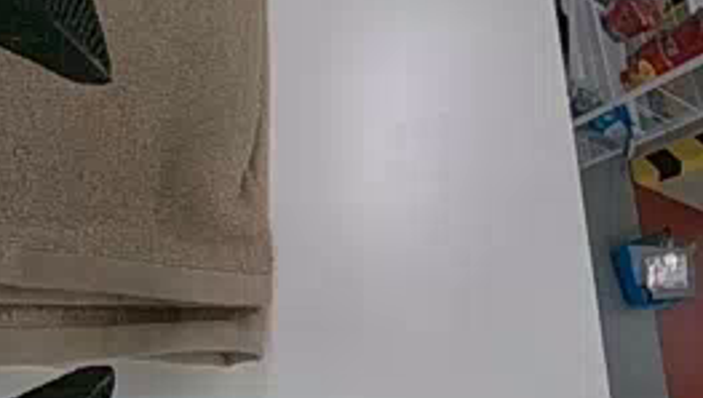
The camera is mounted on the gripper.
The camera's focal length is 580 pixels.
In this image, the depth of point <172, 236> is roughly 268 millimeters.
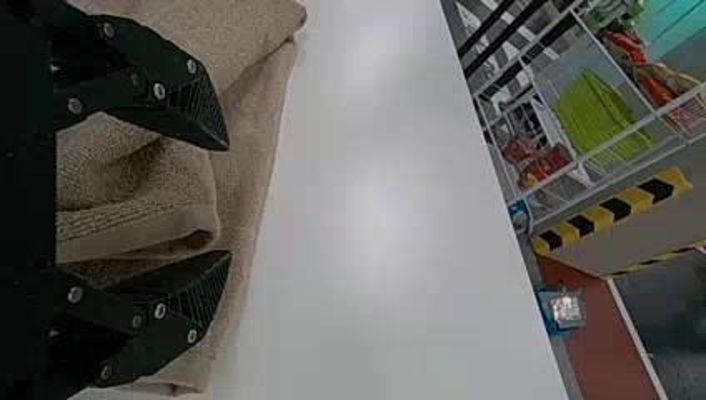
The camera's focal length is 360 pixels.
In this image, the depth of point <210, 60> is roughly 271 millimeters.
